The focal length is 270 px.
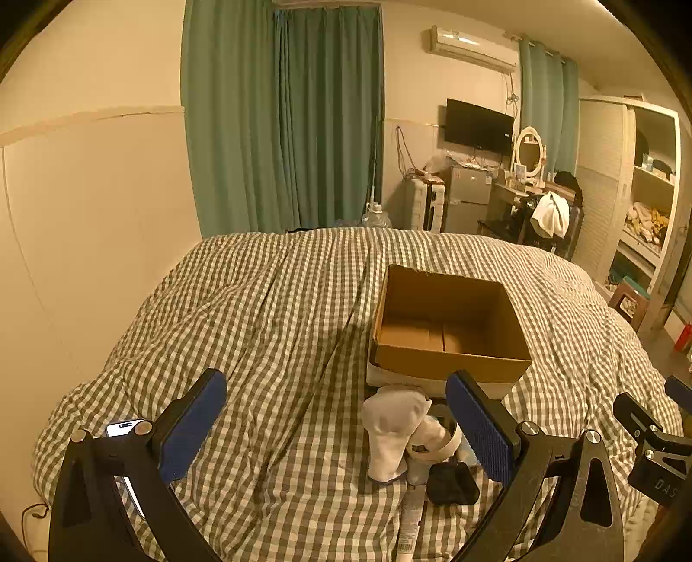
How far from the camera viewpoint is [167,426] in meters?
0.063

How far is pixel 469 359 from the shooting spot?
0.273m

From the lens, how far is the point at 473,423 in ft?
0.274

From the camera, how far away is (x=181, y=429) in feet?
0.220

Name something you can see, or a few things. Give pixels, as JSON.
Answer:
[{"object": "bed", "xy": [267, 303]}, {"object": "curtains", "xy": [285, 117]}]

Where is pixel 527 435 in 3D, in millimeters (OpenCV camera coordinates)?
(58, 45, 60)

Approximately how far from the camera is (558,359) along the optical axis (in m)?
0.369

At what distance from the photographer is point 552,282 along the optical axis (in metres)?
0.550

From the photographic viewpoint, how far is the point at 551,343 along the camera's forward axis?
0.403 meters

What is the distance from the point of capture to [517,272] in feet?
1.981
